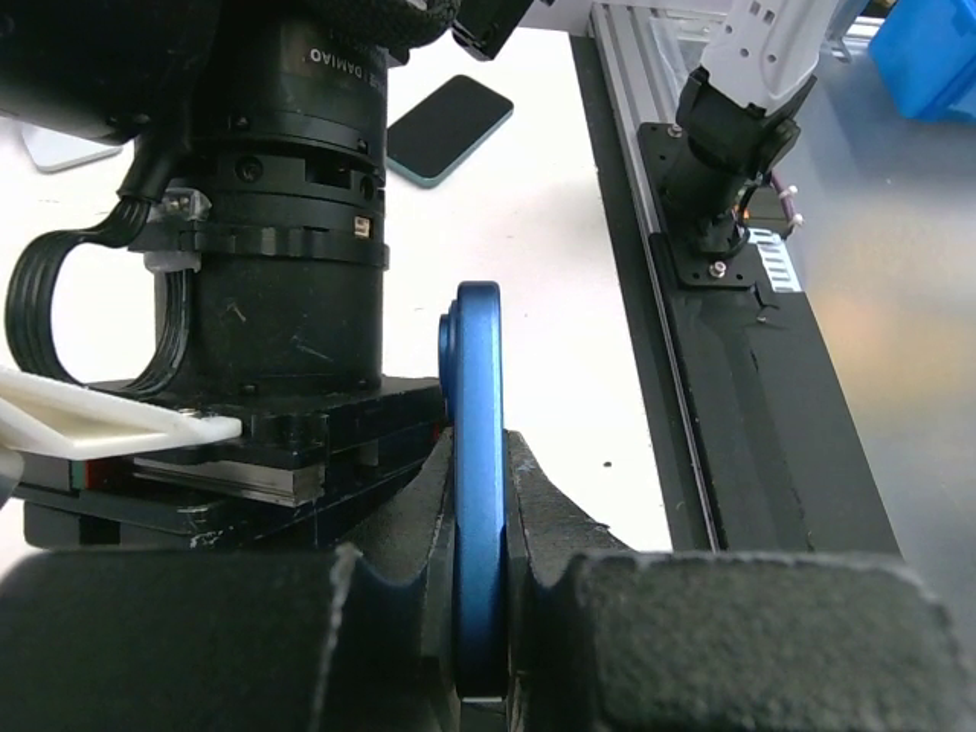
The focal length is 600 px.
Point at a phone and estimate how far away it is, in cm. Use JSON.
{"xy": [476, 458], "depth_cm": 9.6}
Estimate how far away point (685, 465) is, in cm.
43.6
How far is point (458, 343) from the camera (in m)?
0.105
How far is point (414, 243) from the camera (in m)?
0.492
